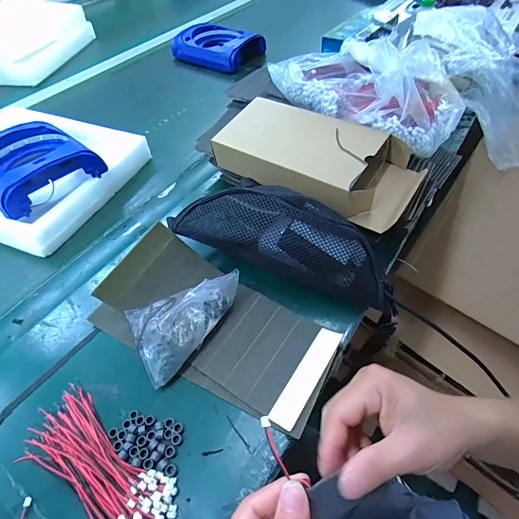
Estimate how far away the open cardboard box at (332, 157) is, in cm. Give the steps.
Edge pixels: (230, 121), (412, 197)
Real span ≈ 29.8 cm
Span in pixels = sqrt((412 - 230)^2 + (197 - 121)^2) = 197 px
Focal length ≈ 350 px
Depth = focal length * real span / span in pixels = 350 * 29.8 / 197 = 52.9 cm
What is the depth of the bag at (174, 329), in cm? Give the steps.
Edge pixels: (125, 317), (239, 272)
Real span ≈ 14.5 cm
Span in pixels = sqrt((239 - 125)^2 + (317 - 272)^2) = 123 px
Depth = focal length * real span / span in pixels = 350 * 14.5 / 123 = 41.3 cm
